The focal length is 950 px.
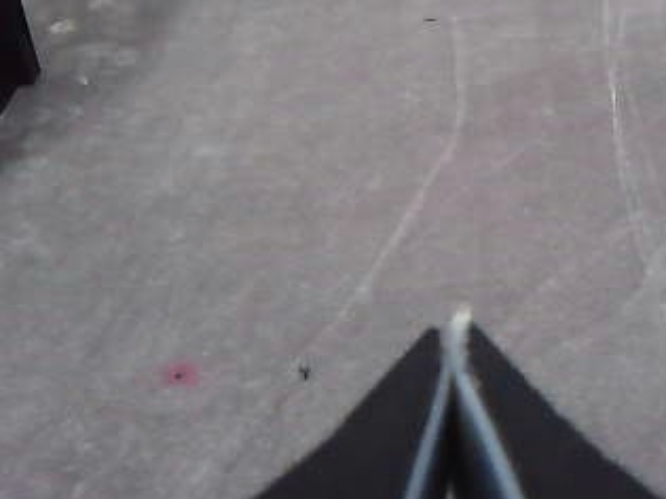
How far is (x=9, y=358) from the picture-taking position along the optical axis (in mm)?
313

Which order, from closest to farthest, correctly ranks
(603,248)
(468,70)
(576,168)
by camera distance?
(603,248), (576,168), (468,70)

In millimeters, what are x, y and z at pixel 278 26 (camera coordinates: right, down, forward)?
(-28, -114, 487)

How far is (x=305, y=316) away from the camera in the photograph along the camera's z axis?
0.32 meters

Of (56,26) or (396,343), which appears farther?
(56,26)

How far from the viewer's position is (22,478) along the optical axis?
276 mm

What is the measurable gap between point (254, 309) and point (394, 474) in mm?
233

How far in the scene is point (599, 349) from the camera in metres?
0.29

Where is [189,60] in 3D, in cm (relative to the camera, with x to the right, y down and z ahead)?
(-6.9, -9.1, 46.5)

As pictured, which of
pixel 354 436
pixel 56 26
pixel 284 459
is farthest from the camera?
pixel 56 26

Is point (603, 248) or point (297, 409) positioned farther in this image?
point (603, 248)

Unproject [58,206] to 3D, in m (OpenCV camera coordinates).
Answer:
(-0.102, -0.017, 0.375)

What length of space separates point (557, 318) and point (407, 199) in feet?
0.27

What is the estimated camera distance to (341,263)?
336mm

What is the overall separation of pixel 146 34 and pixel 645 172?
26.2 centimetres

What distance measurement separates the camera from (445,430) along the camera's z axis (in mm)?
111

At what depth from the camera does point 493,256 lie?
332mm

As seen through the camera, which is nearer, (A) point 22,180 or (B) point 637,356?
(B) point 637,356

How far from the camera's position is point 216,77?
1.475 feet

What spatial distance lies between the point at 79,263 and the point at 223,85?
129 mm

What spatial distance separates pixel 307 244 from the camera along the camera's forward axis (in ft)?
1.13

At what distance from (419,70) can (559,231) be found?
134 millimetres

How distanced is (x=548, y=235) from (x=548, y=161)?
4.8cm
